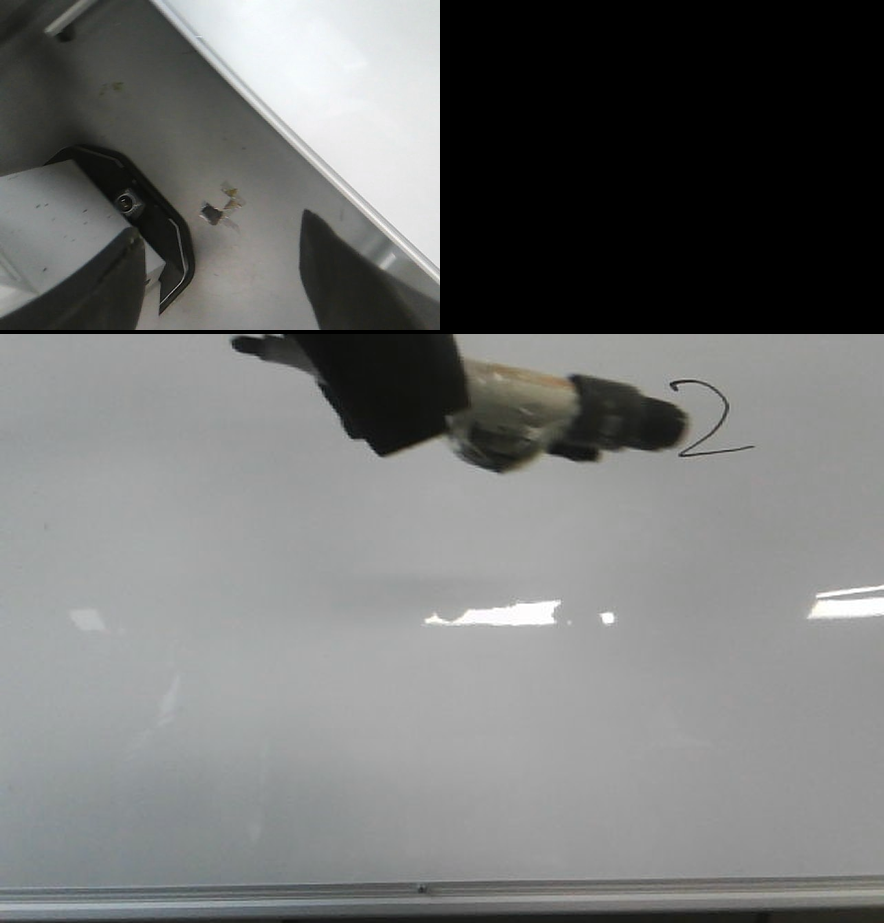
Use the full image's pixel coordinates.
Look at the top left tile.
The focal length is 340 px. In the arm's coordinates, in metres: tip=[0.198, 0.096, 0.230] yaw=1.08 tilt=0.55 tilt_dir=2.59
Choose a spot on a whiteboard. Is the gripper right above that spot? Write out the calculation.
Whiteboard: pixel (330, 62)
Spot straight below the gripper: (215, 225)
Error right in the image ≈ 0.113 m
Error up in the image ≈ 0.161 m
Image right, in the arm's axes = (cos(yaw), sin(yaw)) = (cos(1.08), sin(1.08)) = (0.471, 0.882)
Image up, in the arm's axes = (-sin(yaw), cos(yaw)) = (-0.882, 0.471)
Move = error right × image right + error up × image up = 0.113 × (0.471, 0.882) + 0.161 × (-0.882, 0.471) = (-0.089, 0.175) m
Target = tip + move = (0.198, 0.096) + (-0.089, 0.175) = (0.109, 0.271) m
Length of the move = √((-0.089)² + 0.175²) = 0.196 m
Lined up (within 0.02 m)? 0.196 ≥ 0.02, so no
